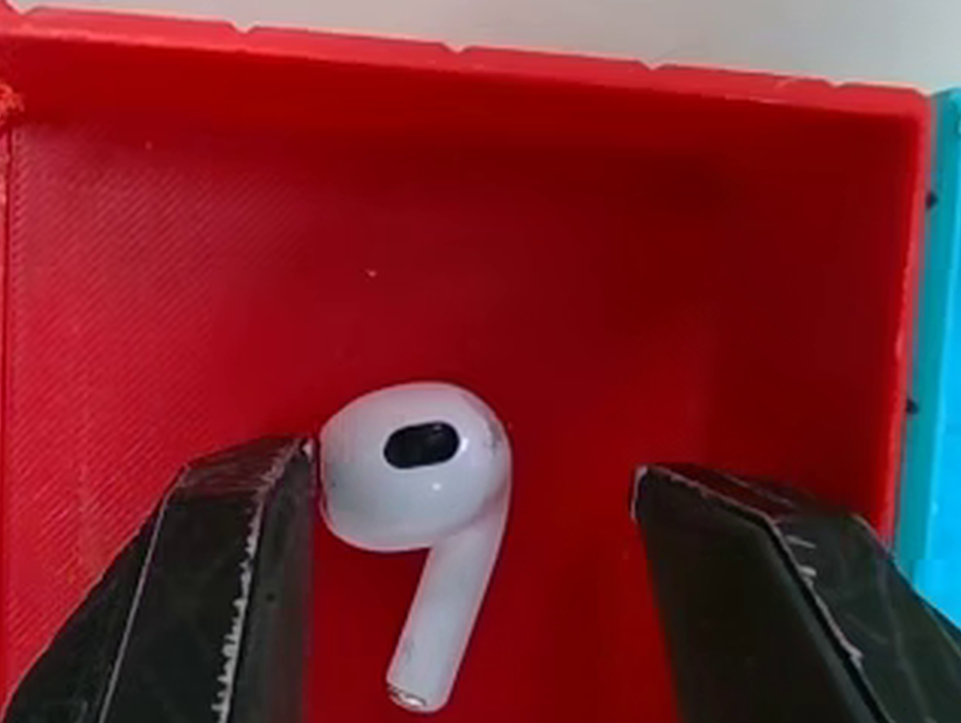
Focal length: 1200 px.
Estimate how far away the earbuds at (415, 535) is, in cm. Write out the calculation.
Actual span ≈ 3.0 cm
Opposite edges: (415, 382), (415, 712)
Span in pixels = 712 - 382 = 330 px
Distance from the camera = focal length · actual span / span in pixels = 1200 · 3.0 / 330 = 10.9 cm
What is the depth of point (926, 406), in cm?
9.6
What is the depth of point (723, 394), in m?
0.115
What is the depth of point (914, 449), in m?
0.096
